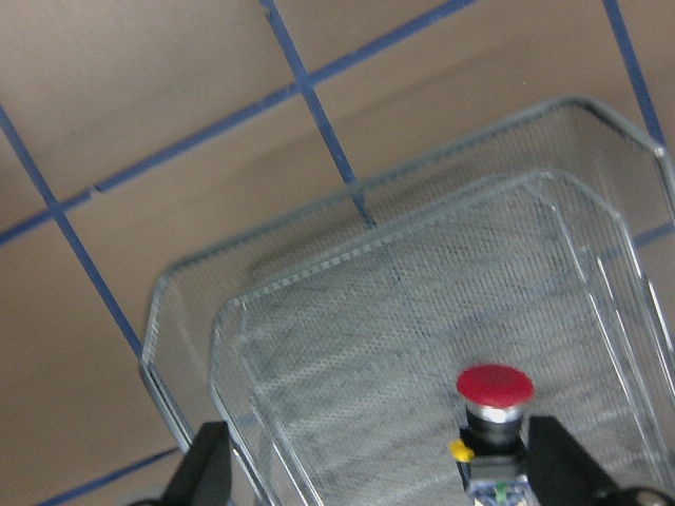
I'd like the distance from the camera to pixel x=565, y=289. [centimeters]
About 40.7 cm.
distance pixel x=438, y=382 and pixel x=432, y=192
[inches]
~6.4 in
